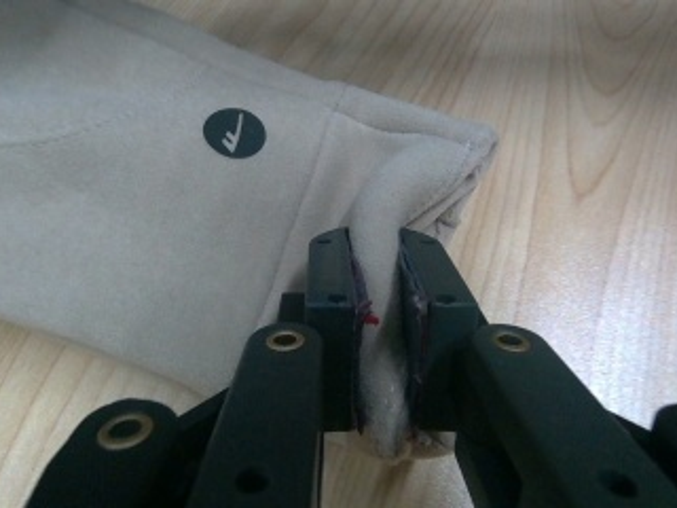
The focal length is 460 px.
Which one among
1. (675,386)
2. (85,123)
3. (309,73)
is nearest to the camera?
(675,386)

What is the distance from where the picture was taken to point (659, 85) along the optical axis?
0.16 meters

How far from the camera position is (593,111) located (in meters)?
0.15

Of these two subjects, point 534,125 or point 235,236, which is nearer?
point 235,236

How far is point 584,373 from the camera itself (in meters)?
0.11

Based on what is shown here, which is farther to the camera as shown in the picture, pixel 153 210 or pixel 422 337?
pixel 153 210

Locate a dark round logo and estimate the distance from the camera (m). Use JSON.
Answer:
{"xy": [233, 134], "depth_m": 0.145}

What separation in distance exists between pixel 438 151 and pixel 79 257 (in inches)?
4.02

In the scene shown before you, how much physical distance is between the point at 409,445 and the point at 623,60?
0.16 metres

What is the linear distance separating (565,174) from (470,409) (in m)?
0.10

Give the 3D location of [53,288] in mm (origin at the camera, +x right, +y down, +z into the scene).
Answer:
(-71, 9, 113)

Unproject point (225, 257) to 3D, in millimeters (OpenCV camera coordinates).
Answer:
(-30, 1, 123)

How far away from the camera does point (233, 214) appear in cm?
13.0

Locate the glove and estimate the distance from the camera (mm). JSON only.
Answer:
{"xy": [89, 180], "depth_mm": 130}

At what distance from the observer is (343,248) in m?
0.10

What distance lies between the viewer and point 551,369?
0.215ft

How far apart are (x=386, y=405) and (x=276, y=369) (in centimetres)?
2.9

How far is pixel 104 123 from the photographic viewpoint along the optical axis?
13.7 cm

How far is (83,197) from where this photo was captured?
12.7 cm
